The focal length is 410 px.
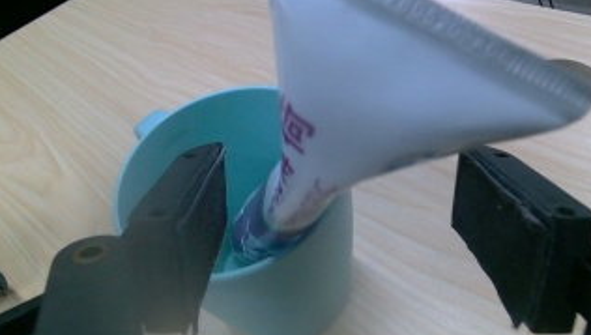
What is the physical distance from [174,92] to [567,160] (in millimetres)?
297

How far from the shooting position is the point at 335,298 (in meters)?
0.182

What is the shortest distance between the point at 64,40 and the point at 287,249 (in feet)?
1.494

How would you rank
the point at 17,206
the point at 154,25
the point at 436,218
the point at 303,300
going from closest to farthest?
the point at 303,300 → the point at 436,218 → the point at 17,206 → the point at 154,25

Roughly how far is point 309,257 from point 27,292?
0.214m

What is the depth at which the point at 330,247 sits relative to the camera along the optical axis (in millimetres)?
142

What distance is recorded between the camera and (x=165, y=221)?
0.070m

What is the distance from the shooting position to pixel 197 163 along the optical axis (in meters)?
0.090

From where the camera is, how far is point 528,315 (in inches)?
2.95

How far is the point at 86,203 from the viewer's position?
29.1 centimetres

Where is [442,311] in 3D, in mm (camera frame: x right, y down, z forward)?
(71, 70, 199)

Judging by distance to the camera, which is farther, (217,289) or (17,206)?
(17,206)

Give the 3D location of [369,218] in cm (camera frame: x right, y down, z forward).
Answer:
(4.3, 2.9, 23.9)

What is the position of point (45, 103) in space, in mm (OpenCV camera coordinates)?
(-235, -60, 383)

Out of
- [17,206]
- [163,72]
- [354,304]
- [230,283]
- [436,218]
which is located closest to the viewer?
[230,283]

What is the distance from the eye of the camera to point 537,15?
0.324 m

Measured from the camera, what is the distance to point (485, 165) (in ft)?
0.283

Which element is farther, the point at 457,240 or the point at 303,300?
the point at 457,240

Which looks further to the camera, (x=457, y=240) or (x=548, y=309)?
(x=457, y=240)

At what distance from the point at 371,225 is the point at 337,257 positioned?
0.085 m

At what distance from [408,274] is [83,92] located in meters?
0.333

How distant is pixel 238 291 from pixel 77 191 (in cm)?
22.3

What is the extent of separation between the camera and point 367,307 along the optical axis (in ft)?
0.679
